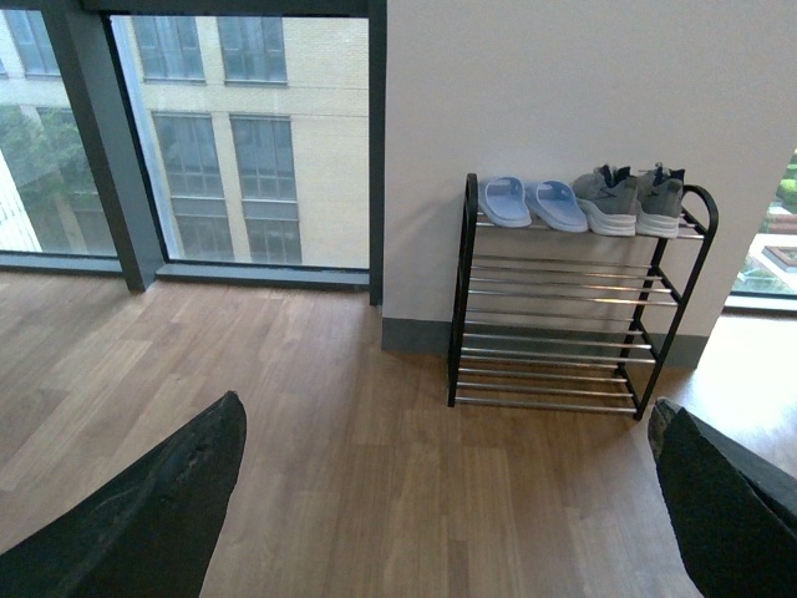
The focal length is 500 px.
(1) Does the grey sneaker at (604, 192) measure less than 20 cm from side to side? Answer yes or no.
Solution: Yes.
